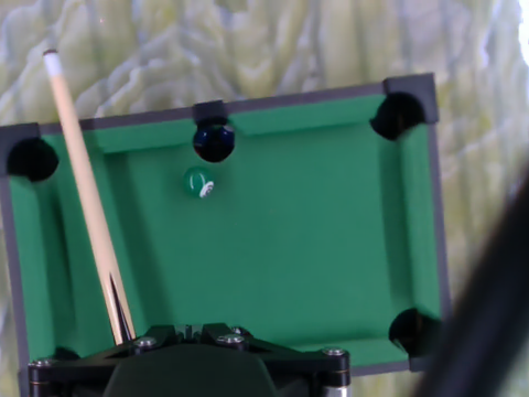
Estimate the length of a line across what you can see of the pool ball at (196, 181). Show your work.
True span ≈ 2.5 cm
Edges: (190, 167), (203, 196)
Span in the image = √((203 − 190)² + (196 − 167)²) = 32 px
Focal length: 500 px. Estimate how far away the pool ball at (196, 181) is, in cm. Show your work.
Depth = focal length × true span / span in the image = 500 × 2.5 / 32 = 39.1 cm
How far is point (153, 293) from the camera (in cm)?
40.9
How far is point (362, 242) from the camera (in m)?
0.407
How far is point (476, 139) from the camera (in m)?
0.456
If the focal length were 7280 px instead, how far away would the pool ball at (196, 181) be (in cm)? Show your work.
Depth = focal length × true span / span in the image = 7280 × 2.5 / 32 = 568.8 cm
